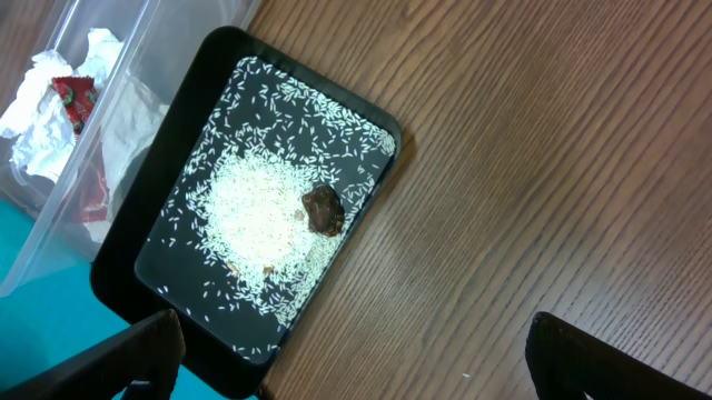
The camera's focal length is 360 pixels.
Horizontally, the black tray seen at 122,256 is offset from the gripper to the left.
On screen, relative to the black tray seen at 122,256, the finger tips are lower.
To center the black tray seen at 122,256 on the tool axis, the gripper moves 0.222 m left and 0.122 m down.
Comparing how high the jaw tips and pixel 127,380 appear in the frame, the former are higher.
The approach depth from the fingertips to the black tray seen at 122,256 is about 0.216 m.
